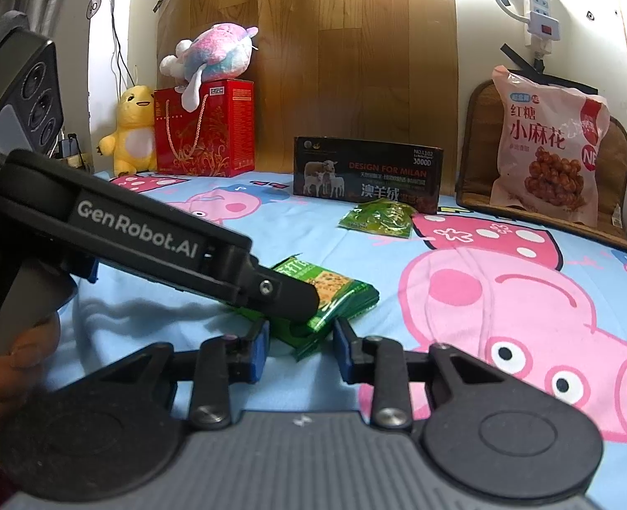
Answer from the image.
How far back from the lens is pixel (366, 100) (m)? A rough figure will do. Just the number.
0.52
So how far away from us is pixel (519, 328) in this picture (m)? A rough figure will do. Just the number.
0.16
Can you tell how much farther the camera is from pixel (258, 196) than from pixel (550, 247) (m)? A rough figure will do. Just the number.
0.14
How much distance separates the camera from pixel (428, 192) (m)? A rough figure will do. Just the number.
0.37
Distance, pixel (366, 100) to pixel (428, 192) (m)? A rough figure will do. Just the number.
0.27
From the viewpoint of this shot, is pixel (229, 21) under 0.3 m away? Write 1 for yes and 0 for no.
0
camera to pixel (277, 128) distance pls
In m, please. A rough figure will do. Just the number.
0.62
